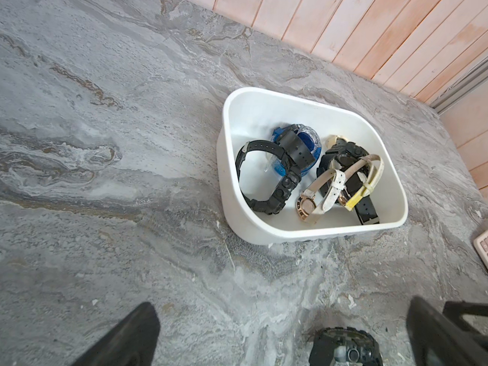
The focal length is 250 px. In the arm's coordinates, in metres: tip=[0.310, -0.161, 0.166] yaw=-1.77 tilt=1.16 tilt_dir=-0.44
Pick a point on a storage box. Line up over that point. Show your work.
Storage box: pixel (256, 110)
Spot straight below the gripper: (191, 339)
Offset right in the image: about 0.023 m
Offset up in the image: about 0.215 m
Image right, in the arm's axes = (cos(yaw), sin(yaw)) = (cos(-1.77), sin(-1.77)) = (-0.198, -0.980)
Image up, in the arm's axes = (-sin(yaw), cos(yaw)) = (0.980, -0.198)
Move = offset right * image right + offset up * image up = 0.023 * (-0.198, -0.980) + 0.215 * (0.980, -0.198) = (0.206, -0.065) m
Goal = tip + move = (0.310, -0.161) + (0.206, -0.065) = (0.516, -0.226) m
Distance to move = sqrt(0.206^2 + (-0.065)^2) = 0.216 m
Lined up already (within 0.02 m)? 0.216 >= 0.02, so no
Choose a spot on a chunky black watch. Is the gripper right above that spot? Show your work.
Chunky black watch: pixel (349, 344)
Spot straight below the gripper: (191, 339)
Offset right in the image: about 0.126 m
Offset up in the image: about -0.003 m
Image right, in the arm's axes = (cos(yaw), sin(yaw)) = (cos(-1.77), sin(-1.77)) = (-0.198, -0.980)
Image up, in the arm's axes = (-sin(yaw), cos(yaw)) = (0.980, -0.198)
Move = offset right * image right + offset up * image up = 0.126 * (-0.198, -0.980) + (-0.003) * (0.980, -0.198) = (-0.028, -0.123) m
Goal = tip + move = (0.310, -0.161) + (-0.028, -0.123) = (0.282, -0.284) m
Distance to move = sqrt((-0.028)^2 + (-0.123)^2) = 0.126 m
Lined up (within 0.02 m)? 0.126 >= 0.02, so no
